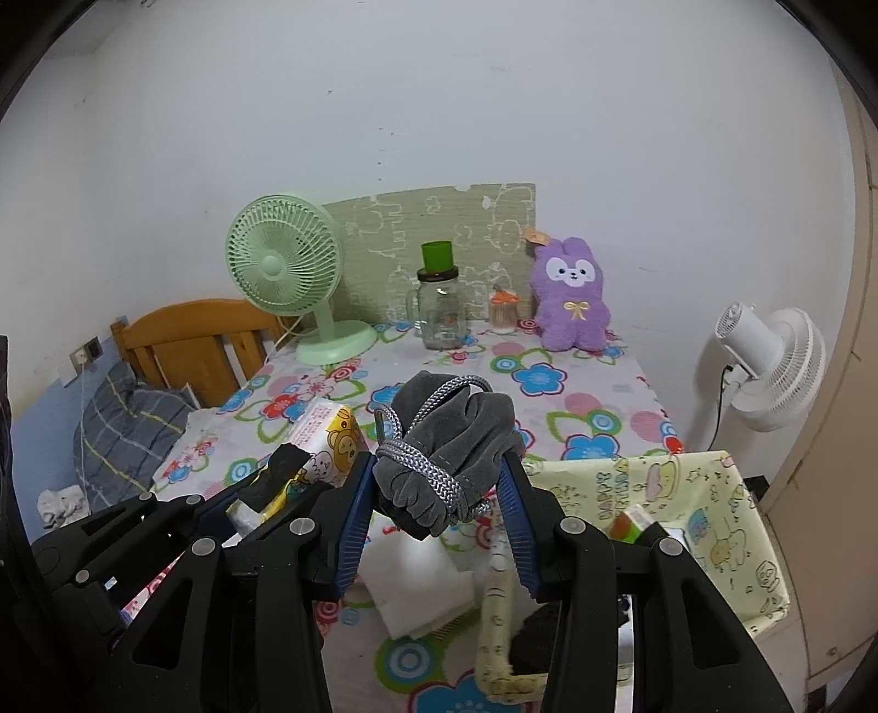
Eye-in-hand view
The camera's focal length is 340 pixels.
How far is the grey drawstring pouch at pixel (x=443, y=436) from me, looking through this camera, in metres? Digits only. 0.118
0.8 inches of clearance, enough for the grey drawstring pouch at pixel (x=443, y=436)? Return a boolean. false
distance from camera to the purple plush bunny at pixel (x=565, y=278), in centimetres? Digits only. 54.7
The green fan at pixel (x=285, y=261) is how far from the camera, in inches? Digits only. 18.7
